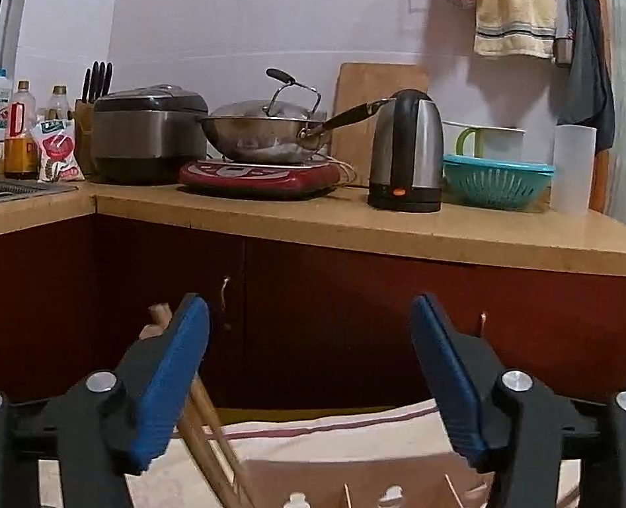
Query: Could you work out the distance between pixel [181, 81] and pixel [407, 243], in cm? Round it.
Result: Around 106 centimeters
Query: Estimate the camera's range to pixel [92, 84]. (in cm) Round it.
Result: Around 99 centimeters
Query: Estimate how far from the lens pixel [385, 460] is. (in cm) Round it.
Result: Around 21 centimeters
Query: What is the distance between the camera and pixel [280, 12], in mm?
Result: Around 1115 millimeters
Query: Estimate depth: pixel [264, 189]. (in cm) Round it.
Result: Around 78 centimeters
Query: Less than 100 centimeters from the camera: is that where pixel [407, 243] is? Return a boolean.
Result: True
